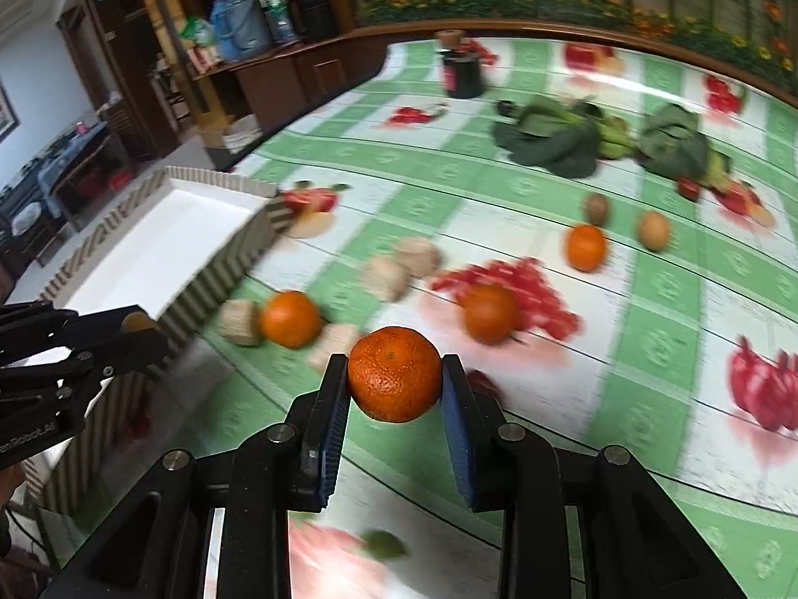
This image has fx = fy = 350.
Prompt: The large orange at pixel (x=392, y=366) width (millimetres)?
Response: 30 millimetres

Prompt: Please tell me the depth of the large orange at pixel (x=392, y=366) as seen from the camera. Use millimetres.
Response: 107 millimetres

